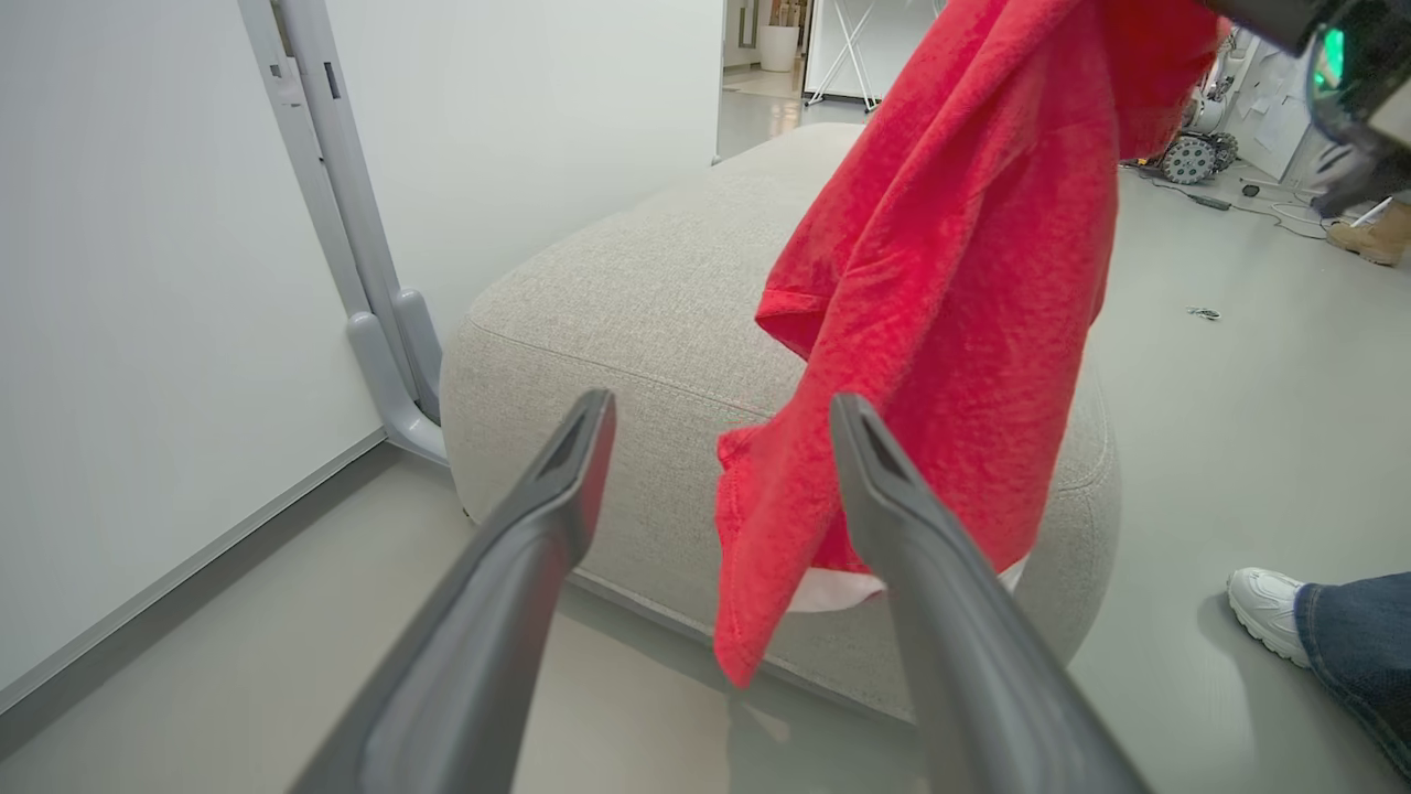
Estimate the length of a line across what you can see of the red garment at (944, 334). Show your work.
True size ~ 12.3 cm
Edge pixels: (773, 271), (1074, 382)
Size in the image = sqrt((1074 - 773)**2 + (382 - 271)**2) = 321 px
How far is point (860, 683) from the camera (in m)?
0.409
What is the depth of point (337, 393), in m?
0.653
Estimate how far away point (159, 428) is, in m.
0.491
